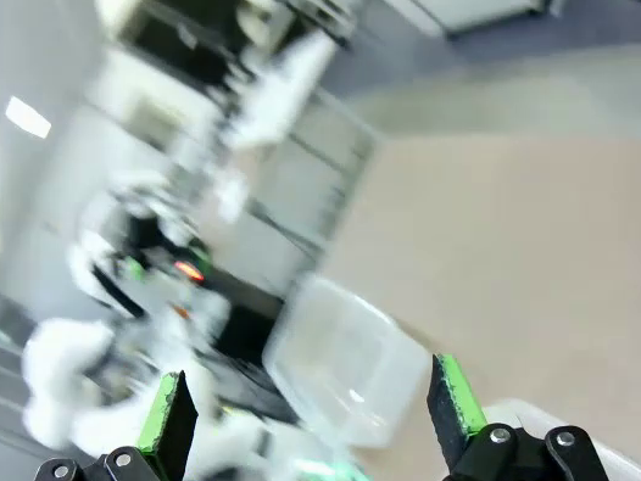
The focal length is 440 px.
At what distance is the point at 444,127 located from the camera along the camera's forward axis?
2.46m

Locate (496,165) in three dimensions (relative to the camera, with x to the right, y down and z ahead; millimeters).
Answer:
(297, -130, 703)

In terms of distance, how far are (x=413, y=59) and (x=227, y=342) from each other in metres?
2.49

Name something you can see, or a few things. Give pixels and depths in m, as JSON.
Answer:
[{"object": "tub", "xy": [351, 358], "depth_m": 0.804}]

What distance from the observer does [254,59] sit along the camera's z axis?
167.13 inches

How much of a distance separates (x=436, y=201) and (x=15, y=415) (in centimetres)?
425.8

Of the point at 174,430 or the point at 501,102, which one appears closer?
the point at 174,430

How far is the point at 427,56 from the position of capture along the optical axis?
118.35 inches

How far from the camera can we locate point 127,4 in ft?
12.80

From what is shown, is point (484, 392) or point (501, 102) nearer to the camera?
point (484, 392)

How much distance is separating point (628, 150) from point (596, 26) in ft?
5.83

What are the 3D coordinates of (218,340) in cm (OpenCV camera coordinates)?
(-46.2, 45.3, 194.3)

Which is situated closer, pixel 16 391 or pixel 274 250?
pixel 274 250

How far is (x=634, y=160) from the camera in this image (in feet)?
1.55

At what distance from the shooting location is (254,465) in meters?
0.82

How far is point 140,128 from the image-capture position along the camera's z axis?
4434 millimetres

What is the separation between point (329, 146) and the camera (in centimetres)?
341.2

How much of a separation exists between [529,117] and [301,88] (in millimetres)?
1080
